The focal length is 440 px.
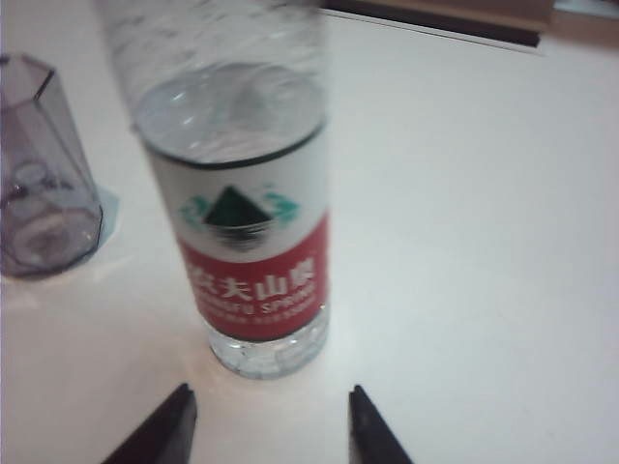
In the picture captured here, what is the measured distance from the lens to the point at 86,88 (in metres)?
0.433

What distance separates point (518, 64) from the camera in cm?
45.8

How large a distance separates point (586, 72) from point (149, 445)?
515 millimetres

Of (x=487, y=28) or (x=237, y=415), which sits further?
(x=487, y=28)

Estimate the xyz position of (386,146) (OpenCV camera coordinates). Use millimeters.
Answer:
(57, -68, 353)

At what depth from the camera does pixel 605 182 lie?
1.045ft

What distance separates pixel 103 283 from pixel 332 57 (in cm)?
34.3

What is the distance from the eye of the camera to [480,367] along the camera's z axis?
8.46 inches

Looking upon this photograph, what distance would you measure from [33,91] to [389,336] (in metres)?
0.223

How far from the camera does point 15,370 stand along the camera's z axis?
0.694ft

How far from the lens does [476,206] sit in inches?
11.80

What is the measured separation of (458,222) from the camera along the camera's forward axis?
0.288 metres

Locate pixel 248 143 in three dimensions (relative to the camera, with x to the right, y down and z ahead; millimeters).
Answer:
(-20, -26, 130)

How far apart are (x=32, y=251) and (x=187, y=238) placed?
15.0 centimetres

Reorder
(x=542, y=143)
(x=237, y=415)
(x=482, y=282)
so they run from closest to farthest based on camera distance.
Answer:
(x=237, y=415)
(x=482, y=282)
(x=542, y=143)

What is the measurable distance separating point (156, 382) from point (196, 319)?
0.037 meters

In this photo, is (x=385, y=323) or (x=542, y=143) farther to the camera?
(x=542, y=143)

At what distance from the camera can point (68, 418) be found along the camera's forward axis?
195 mm

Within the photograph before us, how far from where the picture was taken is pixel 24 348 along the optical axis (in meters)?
0.220

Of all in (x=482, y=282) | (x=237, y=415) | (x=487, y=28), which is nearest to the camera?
(x=237, y=415)

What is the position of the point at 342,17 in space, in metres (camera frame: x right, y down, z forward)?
(0.036, -0.272, 0.564)

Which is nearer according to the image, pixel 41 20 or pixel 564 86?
pixel 564 86

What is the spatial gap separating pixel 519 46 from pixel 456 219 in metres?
0.311
